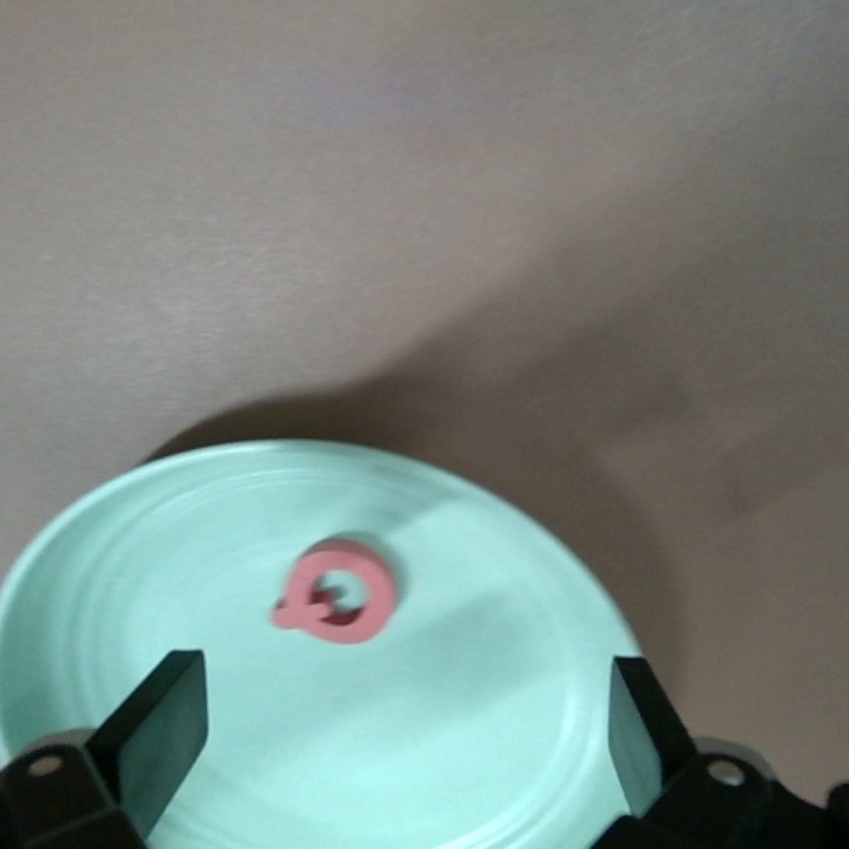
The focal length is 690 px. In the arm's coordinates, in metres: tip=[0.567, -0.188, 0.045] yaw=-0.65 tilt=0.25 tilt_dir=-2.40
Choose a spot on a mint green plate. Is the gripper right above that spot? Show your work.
Mint green plate: pixel (94, 584)
Going straight down, the gripper lands at: (425, 586)
Error right in the image ≈ -0.102 m
Error up in the image ≈ 0.003 m
Image right, in the arm's axes = (cos(yaw), sin(yaw)) = (cos(-0.65), sin(-0.65)) = (0.796, -0.605)
Image up, in the arm's axes = (-sin(yaw), cos(yaw)) = (0.605, 0.796)
Move = error right × image right + error up × image up = -0.102 × (0.796, -0.605) + 0.003 × (0.605, 0.796) = (-0.079, 0.064) m
Target = tip + move = (0.567, -0.188) + (-0.079, 0.064) = (0.488, -0.124) m
Length of the move = √((-0.079)² + 0.064²) = 0.102 m
Lined up (within 0.02 m)? 0.102 ≥ 0.02, so no
